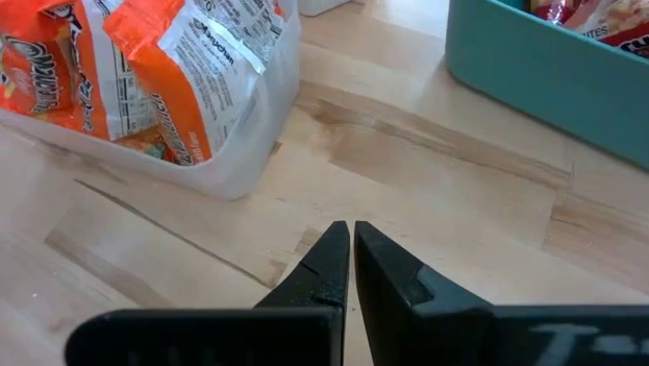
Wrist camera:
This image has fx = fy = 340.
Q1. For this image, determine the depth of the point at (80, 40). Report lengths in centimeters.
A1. 13.4 cm

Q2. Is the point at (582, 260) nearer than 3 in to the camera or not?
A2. No

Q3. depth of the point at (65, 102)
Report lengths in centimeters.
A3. 19.1 cm

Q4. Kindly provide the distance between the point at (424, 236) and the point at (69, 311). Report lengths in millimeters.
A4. 222 mm

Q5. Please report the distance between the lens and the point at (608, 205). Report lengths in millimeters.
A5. 201 mm

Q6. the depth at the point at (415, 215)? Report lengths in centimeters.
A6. 21.0 cm

